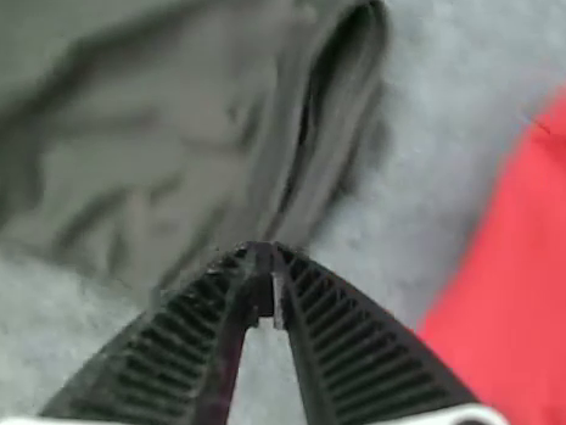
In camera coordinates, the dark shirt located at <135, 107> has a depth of 242 mm.
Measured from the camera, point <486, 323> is 262 mm away.
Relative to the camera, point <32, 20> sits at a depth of 235 mm.
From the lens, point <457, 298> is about 262 mm away.
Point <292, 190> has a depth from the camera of 256 mm.
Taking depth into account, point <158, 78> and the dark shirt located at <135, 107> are 16 mm apart.
